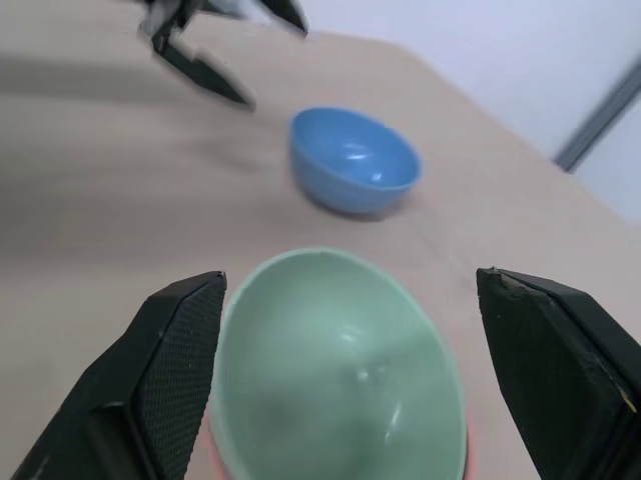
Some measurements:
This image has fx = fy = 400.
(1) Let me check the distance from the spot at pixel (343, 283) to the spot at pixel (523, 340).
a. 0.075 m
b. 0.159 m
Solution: b. 0.159 m
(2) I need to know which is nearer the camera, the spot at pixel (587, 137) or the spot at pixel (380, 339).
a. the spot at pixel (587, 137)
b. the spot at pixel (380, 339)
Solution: b. the spot at pixel (380, 339)
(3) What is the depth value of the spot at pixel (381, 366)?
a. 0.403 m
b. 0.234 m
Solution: b. 0.234 m
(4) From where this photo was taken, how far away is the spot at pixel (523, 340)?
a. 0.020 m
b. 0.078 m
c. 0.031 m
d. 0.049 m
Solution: b. 0.078 m
